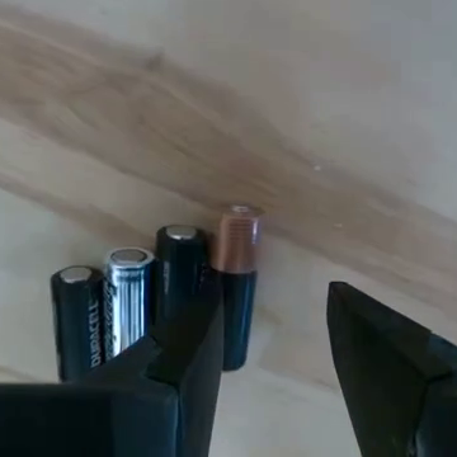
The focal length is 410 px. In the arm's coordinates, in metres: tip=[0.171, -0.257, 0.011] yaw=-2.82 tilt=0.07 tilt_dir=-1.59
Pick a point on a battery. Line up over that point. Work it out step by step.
Battery: pixel (128, 260)
Spot straight below the gripper: (268, 279)
Offset right in the image ≈ -0.040 m
Offset up in the image ≈ 0.009 m
Image right, in the arm's axes = (cos(yaw), sin(yaw)) = (cos(-2.82), sin(-2.82)) = (-0.949, -0.316)
Image up, in the arm's axes = (-sin(yaw), cos(yaw)) = (0.316, -0.949)
Move = offset right × image right + offset up × image up = -0.040 × (-0.949, -0.316) + 0.009 × (0.316, -0.949) = (0.041, 0.004) m
New position = tip + move = (0.171, -0.257) + (0.041, 0.004) = (0.212, -0.253) m
Distance to move = √(0.041² + 0.004²) = 0.041 m
Lined up to begin with (within 0.02 m)? 0.041 ≥ 0.02, so no
